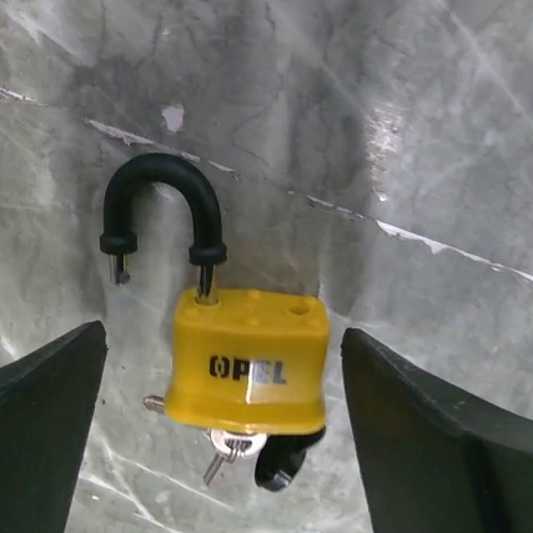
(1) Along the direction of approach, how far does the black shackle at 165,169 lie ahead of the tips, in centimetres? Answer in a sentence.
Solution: Depth-wise, along the approach, the black shackle at 165,169 lies in front of the fingers by 2.2 cm.
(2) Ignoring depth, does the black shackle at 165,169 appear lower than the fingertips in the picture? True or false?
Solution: False.
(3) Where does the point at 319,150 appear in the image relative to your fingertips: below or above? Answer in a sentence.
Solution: In the image, the point at 319,150 is above the fingertips.
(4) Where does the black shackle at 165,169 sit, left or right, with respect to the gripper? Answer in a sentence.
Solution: Aligning the TCP with the black shackle at 165,169 requires a shift to the left.
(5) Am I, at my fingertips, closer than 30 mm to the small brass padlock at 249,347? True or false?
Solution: true
